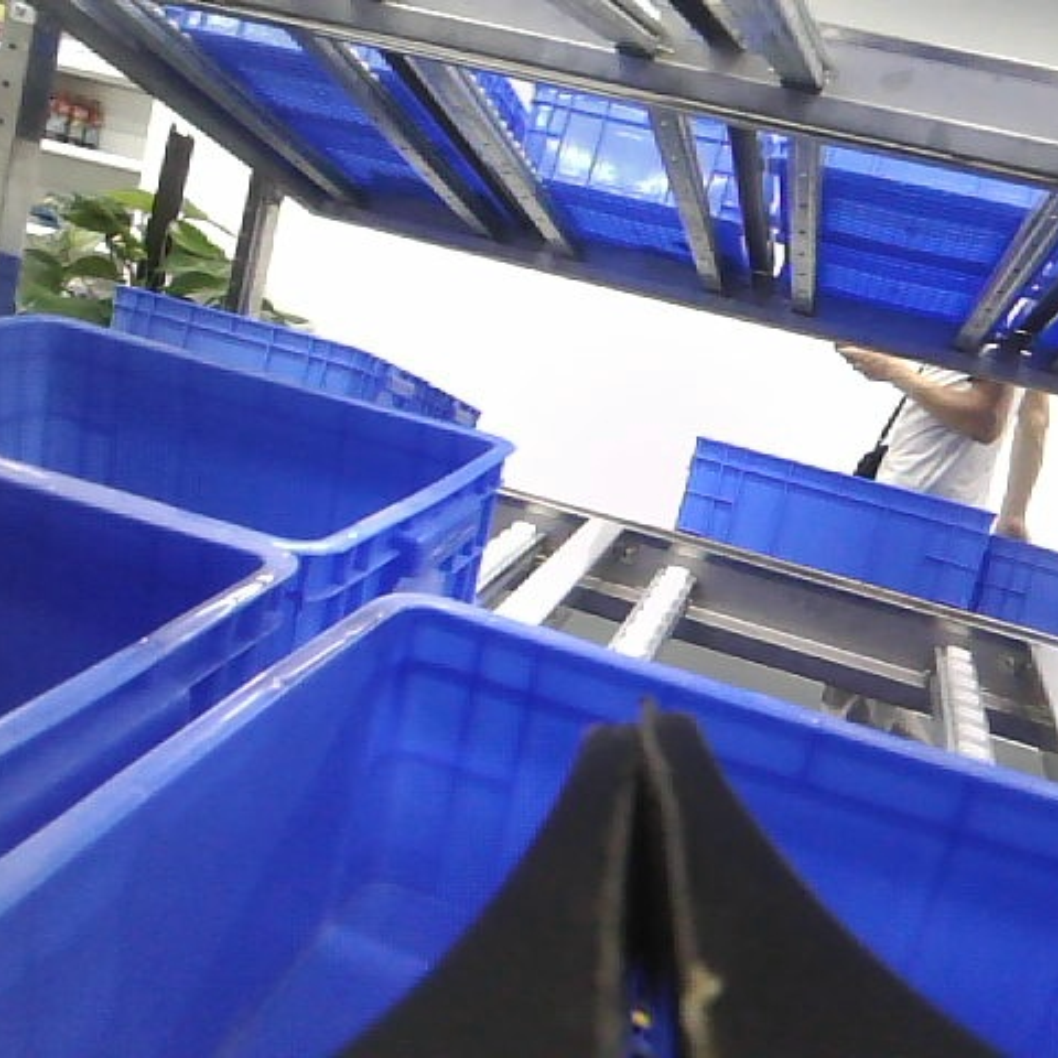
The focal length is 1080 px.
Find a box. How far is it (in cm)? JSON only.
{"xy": [80, 375], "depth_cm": 92.1}
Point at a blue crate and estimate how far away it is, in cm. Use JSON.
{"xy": [907, 541], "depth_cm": 153.6}
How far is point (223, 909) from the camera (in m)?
0.413
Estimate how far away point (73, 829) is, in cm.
31.8
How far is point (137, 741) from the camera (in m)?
0.423
